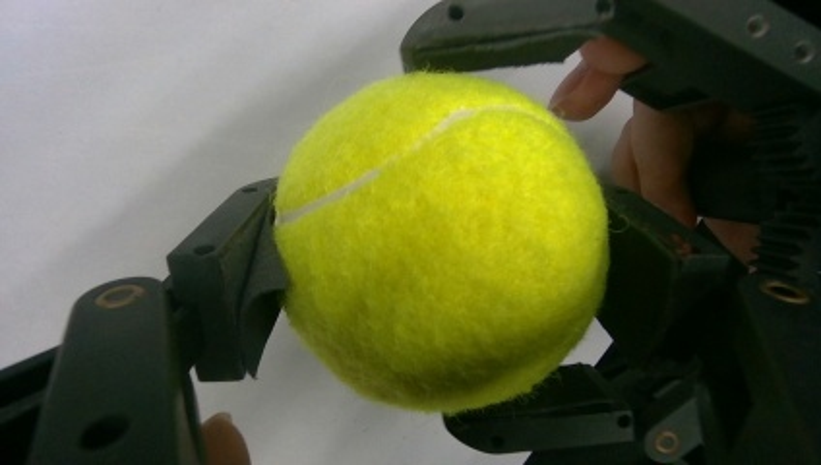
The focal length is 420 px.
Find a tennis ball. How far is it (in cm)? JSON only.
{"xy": [440, 227], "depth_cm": 5.6}
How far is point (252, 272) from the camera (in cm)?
7.3
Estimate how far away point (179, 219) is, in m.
0.145
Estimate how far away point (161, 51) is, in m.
0.143
